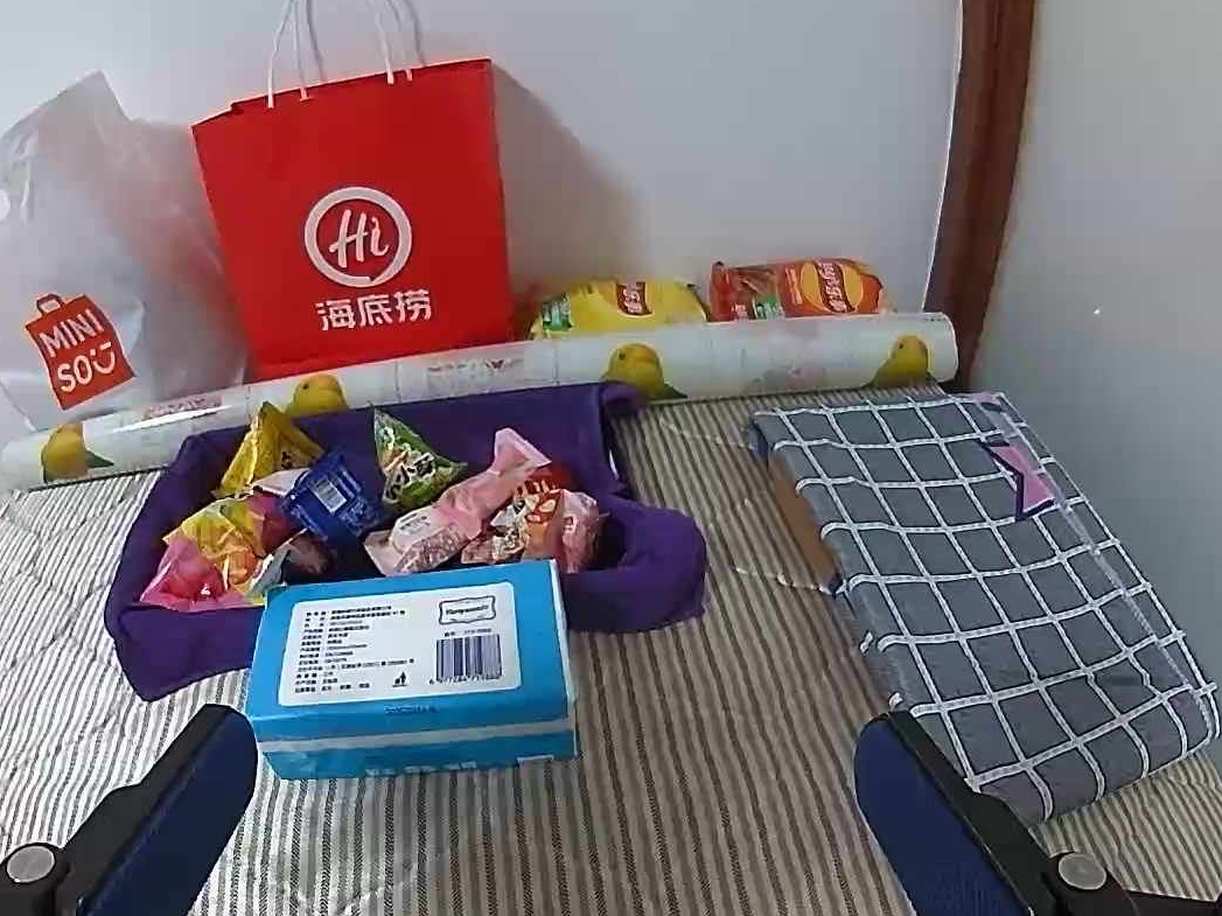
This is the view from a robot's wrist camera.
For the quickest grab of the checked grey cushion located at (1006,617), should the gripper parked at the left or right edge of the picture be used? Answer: Right.
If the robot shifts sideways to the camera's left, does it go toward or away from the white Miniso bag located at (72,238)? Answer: Toward.
